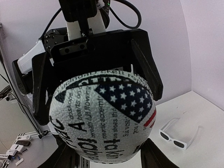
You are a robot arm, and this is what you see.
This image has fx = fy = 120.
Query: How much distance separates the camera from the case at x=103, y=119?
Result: Approx. 5.0cm
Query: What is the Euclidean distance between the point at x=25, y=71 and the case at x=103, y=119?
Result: Approx. 38.8cm
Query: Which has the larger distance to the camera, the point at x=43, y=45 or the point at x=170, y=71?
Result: The point at x=170, y=71
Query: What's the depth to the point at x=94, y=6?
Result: Approx. 10.4cm
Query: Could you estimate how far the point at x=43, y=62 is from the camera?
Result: Approx. 10.9cm
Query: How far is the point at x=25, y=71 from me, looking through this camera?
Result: Approx. 32.3cm
